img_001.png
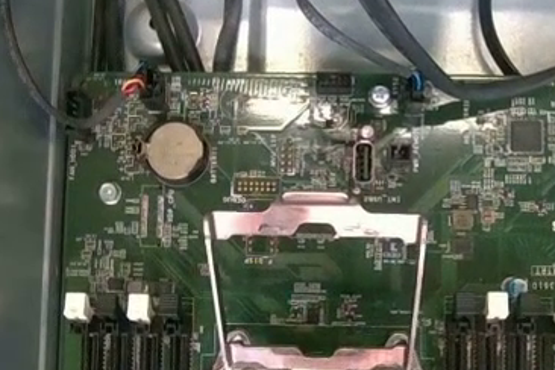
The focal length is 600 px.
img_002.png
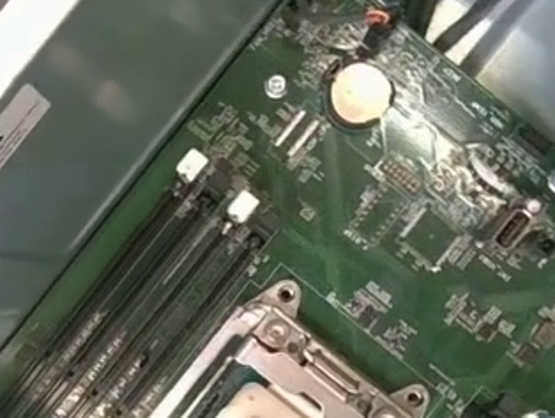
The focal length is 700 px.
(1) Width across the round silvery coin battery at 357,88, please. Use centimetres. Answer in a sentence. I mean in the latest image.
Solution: I'd say 2.2 centimeters.
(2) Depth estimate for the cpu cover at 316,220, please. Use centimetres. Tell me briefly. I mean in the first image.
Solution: 20.1 centimeters, roughly.
